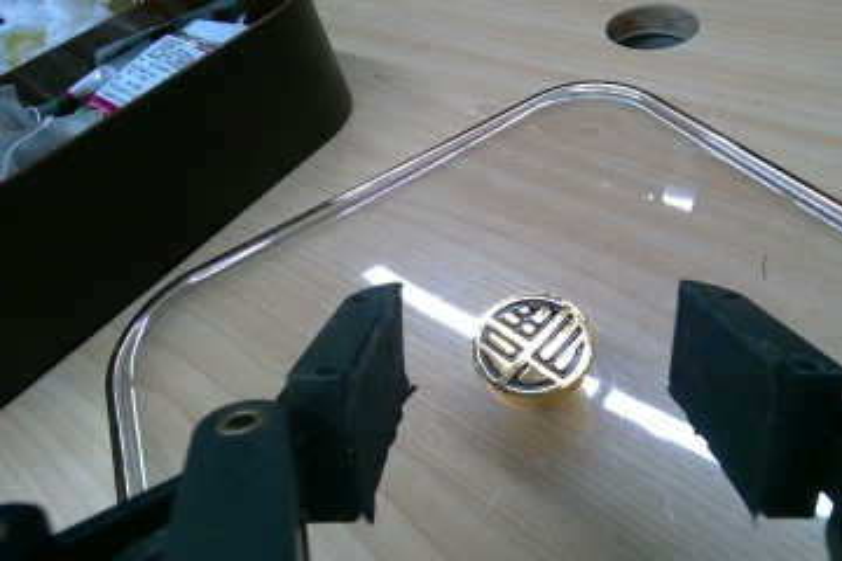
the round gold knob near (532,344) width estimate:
0.031 meters
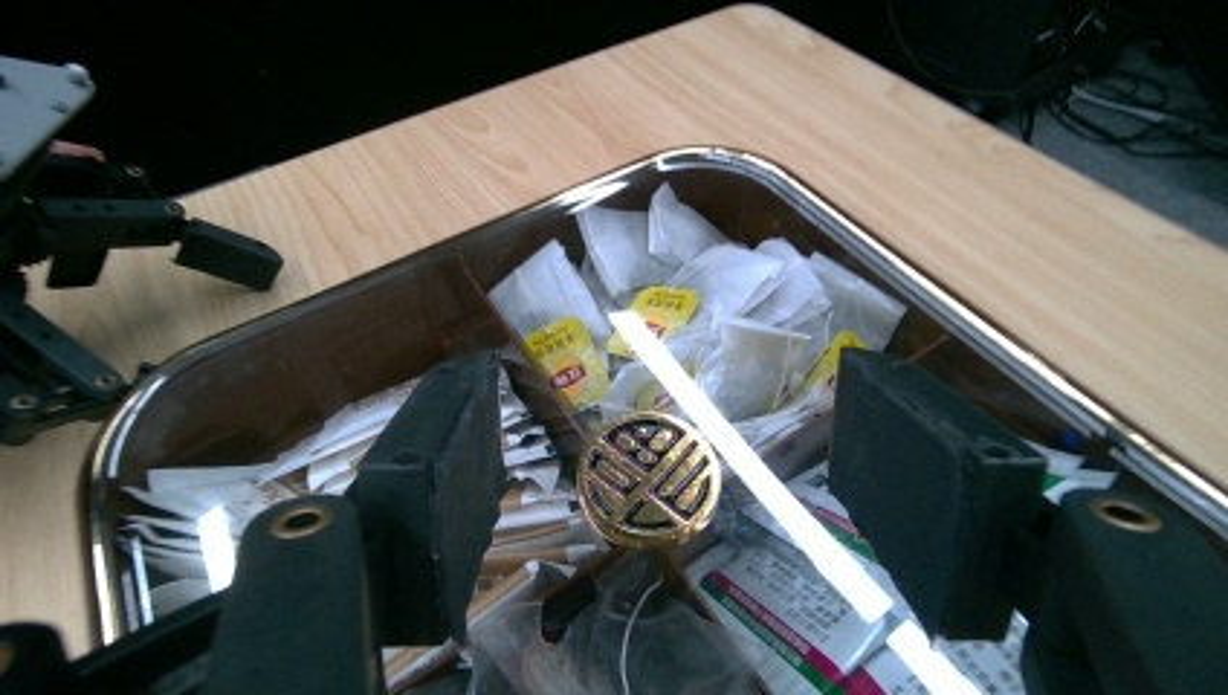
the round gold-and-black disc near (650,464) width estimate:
0.032 meters
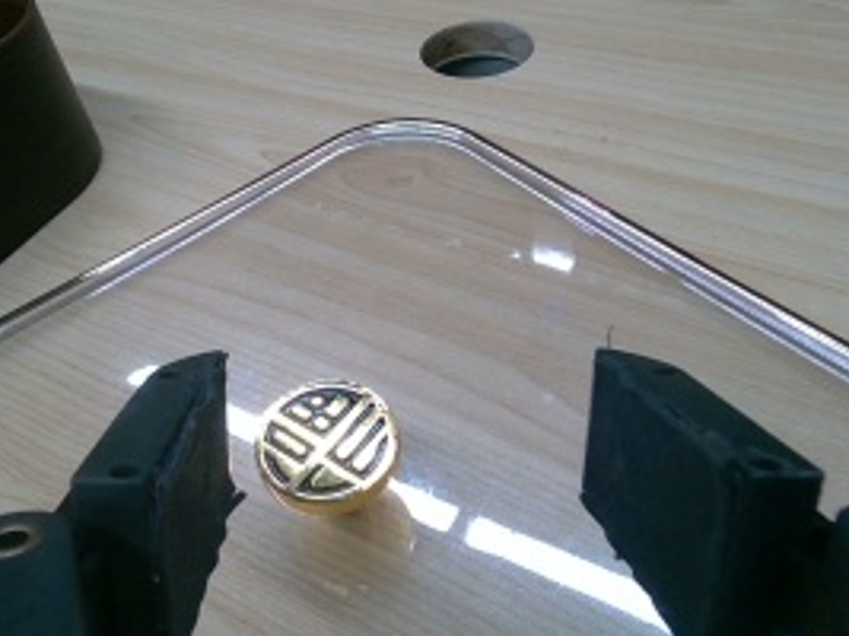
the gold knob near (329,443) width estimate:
0.032 meters
